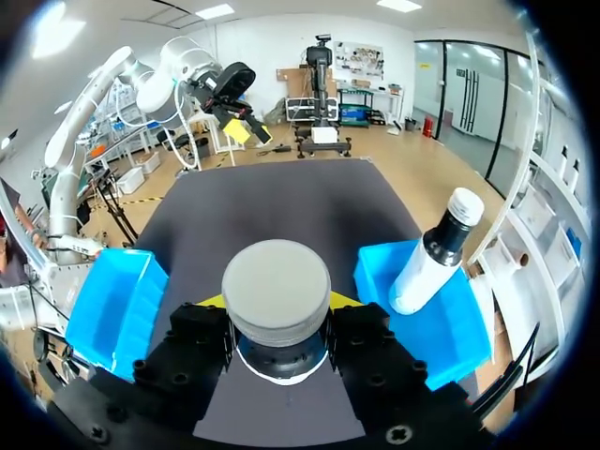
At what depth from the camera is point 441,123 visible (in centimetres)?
268.7

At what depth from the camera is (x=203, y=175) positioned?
0.612 meters

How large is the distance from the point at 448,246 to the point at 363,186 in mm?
378

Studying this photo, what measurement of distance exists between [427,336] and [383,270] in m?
0.139

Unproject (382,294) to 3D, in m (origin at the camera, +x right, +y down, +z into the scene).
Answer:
(0.151, 0.122, 0.278)

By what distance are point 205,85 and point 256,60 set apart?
3771 mm

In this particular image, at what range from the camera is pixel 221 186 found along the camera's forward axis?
0.552 m

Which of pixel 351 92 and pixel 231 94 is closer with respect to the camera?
pixel 231 94

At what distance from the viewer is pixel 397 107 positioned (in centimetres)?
334.9

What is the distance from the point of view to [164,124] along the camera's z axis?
40.3 cm

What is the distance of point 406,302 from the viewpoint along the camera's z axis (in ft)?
0.746

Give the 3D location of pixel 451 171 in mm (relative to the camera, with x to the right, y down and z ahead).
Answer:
(2311, -689, 2059)

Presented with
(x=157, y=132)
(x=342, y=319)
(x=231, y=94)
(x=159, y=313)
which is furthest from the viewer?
(x=157, y=132)

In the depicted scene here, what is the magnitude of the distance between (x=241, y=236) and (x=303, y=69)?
367.9cm

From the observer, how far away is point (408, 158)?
229.8 cm

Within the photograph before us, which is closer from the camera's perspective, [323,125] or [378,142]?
[323,125]

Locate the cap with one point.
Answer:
(277, 286)

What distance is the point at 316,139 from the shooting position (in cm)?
227.0
